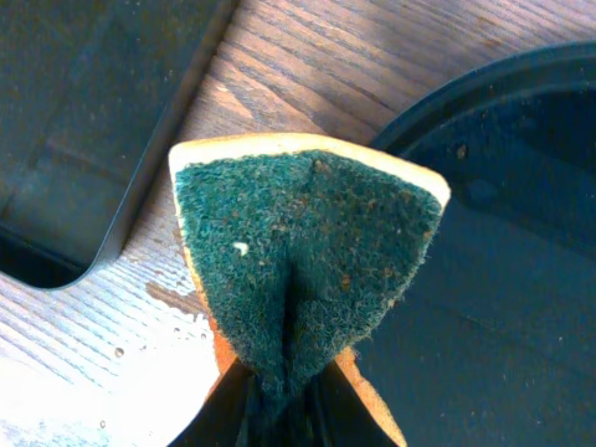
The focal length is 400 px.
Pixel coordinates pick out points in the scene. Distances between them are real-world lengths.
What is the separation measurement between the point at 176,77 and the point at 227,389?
0.204 meters

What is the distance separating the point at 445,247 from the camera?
0.226 m

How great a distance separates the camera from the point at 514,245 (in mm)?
227

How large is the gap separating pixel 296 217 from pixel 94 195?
0.625 feet

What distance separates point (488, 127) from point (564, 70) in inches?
1.95

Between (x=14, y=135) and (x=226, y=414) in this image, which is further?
(x=14, y=135)

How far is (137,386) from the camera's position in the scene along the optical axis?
221 mm

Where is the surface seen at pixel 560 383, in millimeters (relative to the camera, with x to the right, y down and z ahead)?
(143, 87, 222)

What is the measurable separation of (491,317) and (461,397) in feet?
0.154

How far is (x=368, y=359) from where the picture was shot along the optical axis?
22.1 cm

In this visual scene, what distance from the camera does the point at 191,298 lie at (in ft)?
0.738

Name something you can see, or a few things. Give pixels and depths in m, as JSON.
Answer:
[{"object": "folded green-faced yellow sponge", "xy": [306, 250], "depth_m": 0.075}]

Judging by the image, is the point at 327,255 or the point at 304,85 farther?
the point at 304,85

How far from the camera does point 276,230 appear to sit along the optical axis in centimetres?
7.4

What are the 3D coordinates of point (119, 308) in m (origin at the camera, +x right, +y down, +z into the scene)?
(-0.101, 0.048, 0.224)

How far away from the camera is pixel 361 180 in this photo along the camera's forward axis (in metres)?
0.072

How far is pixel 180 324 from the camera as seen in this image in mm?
224
